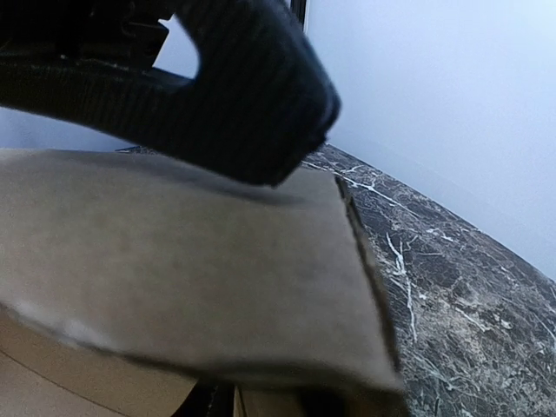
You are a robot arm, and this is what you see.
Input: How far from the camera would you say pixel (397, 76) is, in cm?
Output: 50.2 cm
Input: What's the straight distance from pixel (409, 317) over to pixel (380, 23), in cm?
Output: 54.6 cm
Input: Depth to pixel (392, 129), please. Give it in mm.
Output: 545 mm
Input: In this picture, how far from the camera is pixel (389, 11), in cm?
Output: 46.8 cm
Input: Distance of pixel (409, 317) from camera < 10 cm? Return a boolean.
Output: false
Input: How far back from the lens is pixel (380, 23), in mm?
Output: 494 mm
